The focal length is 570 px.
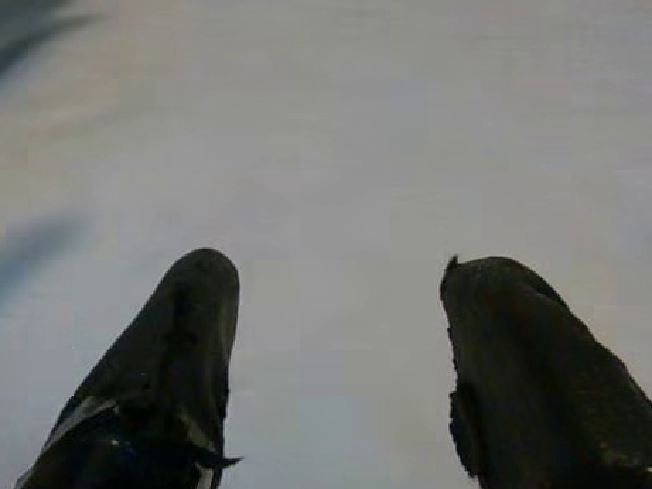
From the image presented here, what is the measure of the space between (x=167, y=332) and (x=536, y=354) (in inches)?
1.81

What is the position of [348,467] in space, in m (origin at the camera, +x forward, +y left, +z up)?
(0.265, -0.010, -0.102)

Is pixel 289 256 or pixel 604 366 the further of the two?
pixel 289 256

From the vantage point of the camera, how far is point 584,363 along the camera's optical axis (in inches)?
2.73

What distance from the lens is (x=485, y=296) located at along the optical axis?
87 millimetres

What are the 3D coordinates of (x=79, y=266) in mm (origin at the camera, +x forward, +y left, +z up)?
(346, 152, -14)

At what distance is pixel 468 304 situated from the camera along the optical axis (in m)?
0.091

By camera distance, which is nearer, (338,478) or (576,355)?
(576,355)

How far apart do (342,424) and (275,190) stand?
17.6cm

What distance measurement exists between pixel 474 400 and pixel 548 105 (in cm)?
41.9

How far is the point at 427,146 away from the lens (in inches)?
16.69

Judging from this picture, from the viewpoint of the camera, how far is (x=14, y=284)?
13.30 inches

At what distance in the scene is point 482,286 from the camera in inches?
3.52

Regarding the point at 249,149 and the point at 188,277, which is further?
the point at 249,149

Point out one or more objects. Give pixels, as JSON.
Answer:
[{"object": "mattress", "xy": [314, 68]}]

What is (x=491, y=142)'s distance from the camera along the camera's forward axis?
1.389ft

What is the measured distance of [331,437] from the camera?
0.894ft
